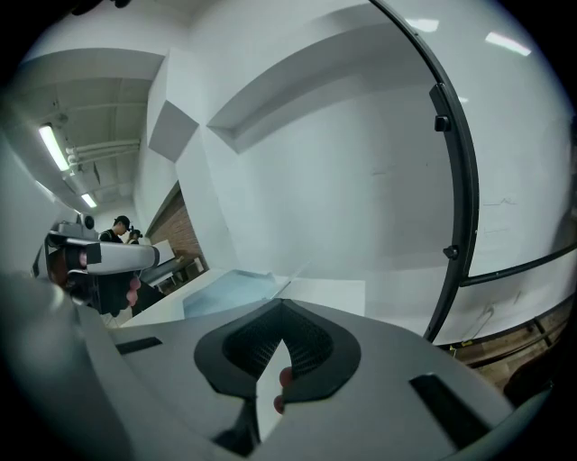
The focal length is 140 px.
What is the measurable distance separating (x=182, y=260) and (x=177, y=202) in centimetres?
65.4

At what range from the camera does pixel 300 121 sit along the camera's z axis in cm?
44.7

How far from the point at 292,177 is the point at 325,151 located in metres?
0.170

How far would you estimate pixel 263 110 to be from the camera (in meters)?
0.493

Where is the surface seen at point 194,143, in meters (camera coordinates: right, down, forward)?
(-0.456, -0.435, 0.519)

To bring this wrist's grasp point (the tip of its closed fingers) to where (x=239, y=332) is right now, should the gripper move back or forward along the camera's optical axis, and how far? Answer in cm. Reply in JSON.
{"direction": "back", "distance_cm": 4.8}

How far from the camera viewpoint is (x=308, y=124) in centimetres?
43.9

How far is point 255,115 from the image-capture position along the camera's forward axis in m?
0.519

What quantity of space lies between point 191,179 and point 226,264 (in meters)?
0.497

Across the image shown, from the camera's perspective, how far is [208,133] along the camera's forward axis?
0.503 m

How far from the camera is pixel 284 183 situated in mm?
574

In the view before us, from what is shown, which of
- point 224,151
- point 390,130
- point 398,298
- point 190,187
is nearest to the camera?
point 390,130

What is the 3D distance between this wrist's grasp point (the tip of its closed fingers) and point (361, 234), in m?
0.482

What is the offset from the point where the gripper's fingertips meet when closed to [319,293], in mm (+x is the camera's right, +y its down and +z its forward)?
(102, 128, 274)

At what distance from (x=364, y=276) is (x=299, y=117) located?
71.3 centimetres

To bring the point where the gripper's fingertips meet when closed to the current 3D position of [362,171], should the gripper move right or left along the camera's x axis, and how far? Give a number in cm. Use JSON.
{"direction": "right", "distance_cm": 26.7}

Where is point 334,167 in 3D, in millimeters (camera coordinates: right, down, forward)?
(169, -240, 456)

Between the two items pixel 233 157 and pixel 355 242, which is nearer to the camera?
pixel 355 242

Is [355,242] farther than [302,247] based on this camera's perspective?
No

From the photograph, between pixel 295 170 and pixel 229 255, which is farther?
pixel 229 255

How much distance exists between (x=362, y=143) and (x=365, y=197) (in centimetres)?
18.9

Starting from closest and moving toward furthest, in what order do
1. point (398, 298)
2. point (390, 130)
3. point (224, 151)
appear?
point (390, 130) → point (398, 298) → point (224, 151)

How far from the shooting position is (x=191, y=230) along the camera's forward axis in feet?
4.157

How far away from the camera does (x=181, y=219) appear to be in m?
1.329

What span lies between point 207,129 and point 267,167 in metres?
0.352

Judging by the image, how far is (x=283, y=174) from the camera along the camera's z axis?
563mm

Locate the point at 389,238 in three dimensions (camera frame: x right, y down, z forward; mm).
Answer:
(376, 21, 438)
